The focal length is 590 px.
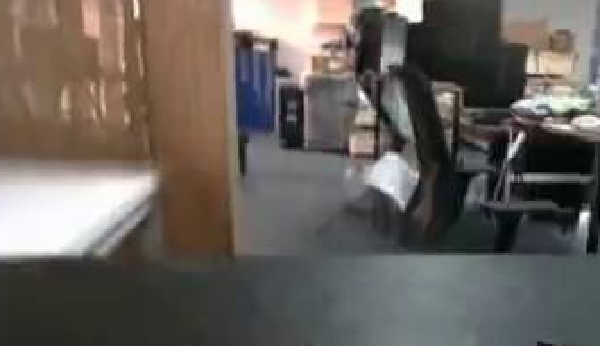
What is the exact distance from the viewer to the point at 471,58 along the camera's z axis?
257.1 cm

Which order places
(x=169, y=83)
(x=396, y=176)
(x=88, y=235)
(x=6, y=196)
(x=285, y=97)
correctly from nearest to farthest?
1. (x=88, y=235)
2. (x=6, y=196)
3. (x=169, y=83)
4. (x=396, y=176)
5. (x=285, y=97)

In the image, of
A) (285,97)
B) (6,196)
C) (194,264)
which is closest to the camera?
(194,264)

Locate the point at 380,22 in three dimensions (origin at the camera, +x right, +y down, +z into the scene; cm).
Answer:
(53.2, -96.8, 385.5)

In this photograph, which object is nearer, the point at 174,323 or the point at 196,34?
the point at 174,323

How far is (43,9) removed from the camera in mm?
1346

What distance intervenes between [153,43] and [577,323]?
108.0 centimetres

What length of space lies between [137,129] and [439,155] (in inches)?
32.97

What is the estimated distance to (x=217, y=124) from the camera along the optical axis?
1.129 m

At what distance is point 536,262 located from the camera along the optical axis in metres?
0.554

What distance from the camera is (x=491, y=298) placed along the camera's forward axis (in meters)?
0.478

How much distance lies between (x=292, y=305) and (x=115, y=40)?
1012 mm

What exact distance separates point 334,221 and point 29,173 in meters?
2.891

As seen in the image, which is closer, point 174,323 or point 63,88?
point 174,323

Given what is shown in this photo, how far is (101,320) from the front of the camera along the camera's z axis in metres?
0.478

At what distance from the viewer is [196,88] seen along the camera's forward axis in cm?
116.7

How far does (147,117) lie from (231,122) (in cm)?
31.1

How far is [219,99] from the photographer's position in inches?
43.66

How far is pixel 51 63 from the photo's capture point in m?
1.362

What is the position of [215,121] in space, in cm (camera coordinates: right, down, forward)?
(-14.7, -9.3, 113.2)

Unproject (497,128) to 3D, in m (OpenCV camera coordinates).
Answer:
(0.809, -0.187, 2.347)

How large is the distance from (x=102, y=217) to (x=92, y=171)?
35.4 cm

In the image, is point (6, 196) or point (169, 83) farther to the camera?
point (169, 83)
